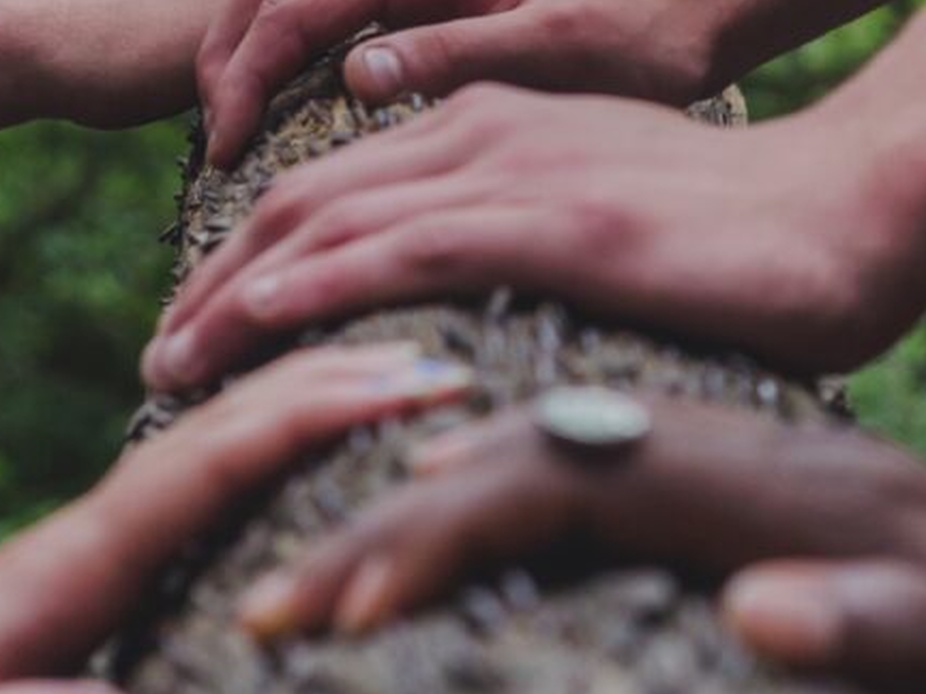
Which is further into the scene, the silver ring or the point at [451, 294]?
The point at [451, 294], by depth.

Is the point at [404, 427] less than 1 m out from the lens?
yep

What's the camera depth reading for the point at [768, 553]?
0.442 m.

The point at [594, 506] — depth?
It's 0.441 m away.

